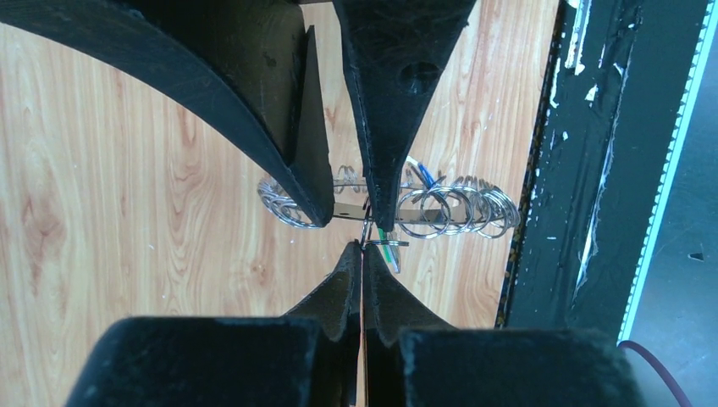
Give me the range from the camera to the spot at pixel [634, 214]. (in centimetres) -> 36.5
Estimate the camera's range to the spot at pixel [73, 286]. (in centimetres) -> 46.1
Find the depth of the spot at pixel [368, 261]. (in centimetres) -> 11.9
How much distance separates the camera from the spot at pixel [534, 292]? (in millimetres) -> 396
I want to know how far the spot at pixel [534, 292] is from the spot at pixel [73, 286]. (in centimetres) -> 56.0
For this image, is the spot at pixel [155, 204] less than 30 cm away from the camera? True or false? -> false
